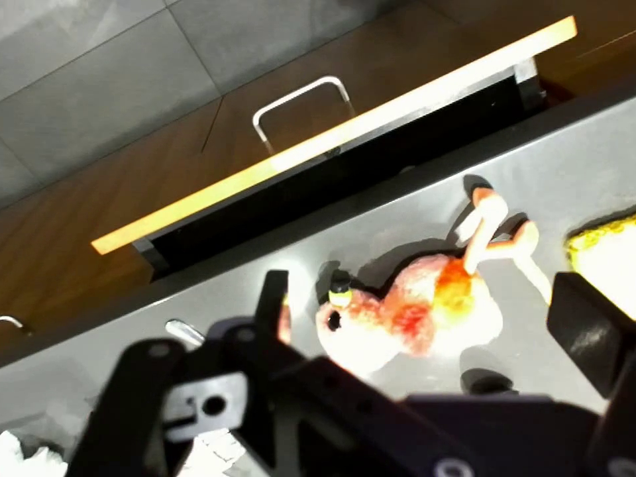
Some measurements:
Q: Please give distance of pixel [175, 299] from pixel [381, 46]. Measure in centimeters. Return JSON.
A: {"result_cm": 67.5}
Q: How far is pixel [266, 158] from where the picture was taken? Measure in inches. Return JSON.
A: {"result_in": 18.4}
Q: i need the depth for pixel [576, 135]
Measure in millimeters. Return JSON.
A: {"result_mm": 420}
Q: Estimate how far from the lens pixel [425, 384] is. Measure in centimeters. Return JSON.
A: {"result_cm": 58.2}
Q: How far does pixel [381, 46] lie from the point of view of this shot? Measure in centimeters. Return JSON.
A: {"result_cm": 94.0}
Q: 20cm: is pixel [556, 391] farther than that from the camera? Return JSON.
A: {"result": true}
